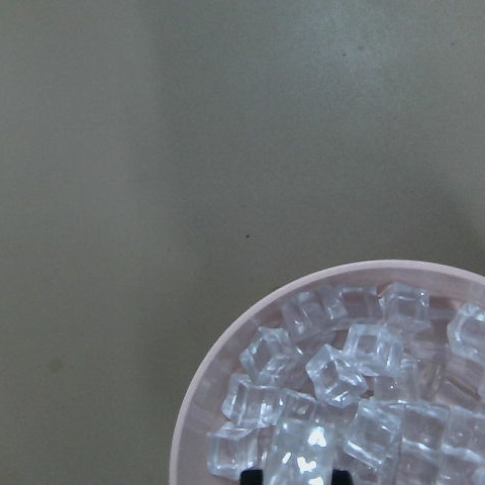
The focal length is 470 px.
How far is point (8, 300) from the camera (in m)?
0.33
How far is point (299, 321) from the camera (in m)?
0.24
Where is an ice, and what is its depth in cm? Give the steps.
Location: (231, 445)
Edges: (209, 450), (257, 452)
Size in the image = sqrt((257 - 209)^2 + (452 - 450)^2) = 48 px
Physical size ≈ 2.7 cm
Depth = focal length * physical size / size in the image = 470 * 2.7 / 48 = 26.4 cm
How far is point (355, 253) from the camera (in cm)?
29.9
